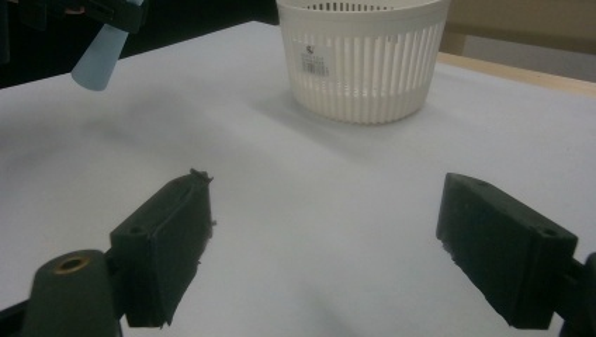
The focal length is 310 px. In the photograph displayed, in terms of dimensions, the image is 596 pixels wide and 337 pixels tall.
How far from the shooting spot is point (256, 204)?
0.735 ft

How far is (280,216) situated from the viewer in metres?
0.213

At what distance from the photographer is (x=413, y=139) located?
0.880ft

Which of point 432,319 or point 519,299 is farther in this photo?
point 432,319

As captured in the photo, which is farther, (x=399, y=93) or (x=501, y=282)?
(x=399, y=93)

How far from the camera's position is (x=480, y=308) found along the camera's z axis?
0.503 ft

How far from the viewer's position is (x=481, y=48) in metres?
1.834

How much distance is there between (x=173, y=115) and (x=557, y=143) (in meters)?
0.363

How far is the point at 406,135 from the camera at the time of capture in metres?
0.274

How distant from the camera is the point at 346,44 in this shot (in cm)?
24.7

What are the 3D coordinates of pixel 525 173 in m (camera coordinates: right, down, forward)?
(0.168, 0.004, 0.224)

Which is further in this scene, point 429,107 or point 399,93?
point 429,107

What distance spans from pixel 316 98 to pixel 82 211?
22.0cm

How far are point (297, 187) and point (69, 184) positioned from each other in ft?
0.646

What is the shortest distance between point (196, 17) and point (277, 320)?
649 millimetres

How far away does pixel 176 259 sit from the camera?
2.73 inches

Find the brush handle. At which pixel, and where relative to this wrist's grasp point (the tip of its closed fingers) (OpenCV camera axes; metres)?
(99, 59), offset (-0.195, -0.108, 0.172)

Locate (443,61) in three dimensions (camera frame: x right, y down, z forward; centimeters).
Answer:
(21.8, -16.0, 45.4)

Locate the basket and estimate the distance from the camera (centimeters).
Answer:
(361, 56), 25.1 centimeters
